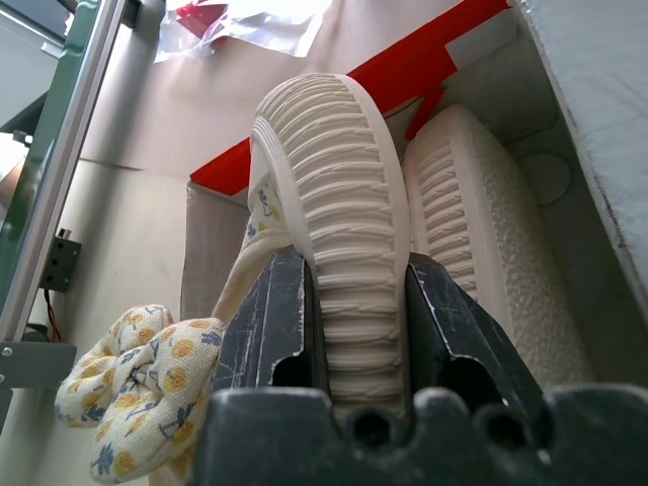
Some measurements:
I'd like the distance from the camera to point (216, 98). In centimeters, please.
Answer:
35.5 cm
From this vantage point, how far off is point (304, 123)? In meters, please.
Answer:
0.097 m
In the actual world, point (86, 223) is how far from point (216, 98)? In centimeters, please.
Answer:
23.0 cm
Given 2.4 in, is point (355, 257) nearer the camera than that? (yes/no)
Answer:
no
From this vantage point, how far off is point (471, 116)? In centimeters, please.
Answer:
15.2 cm
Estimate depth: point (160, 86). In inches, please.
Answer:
17.2 in
